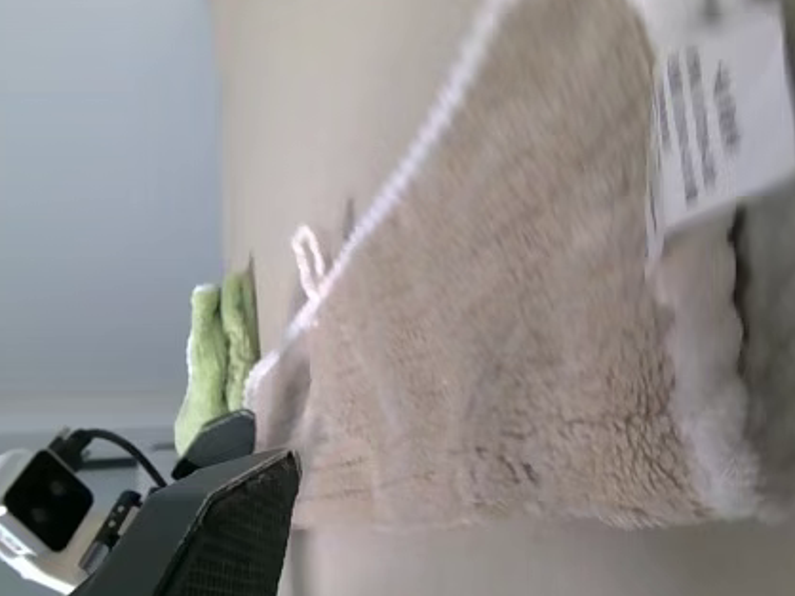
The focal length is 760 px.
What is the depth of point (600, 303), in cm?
12.1
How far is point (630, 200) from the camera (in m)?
0.116
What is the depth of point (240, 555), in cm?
7.9
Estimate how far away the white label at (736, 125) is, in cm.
10.5
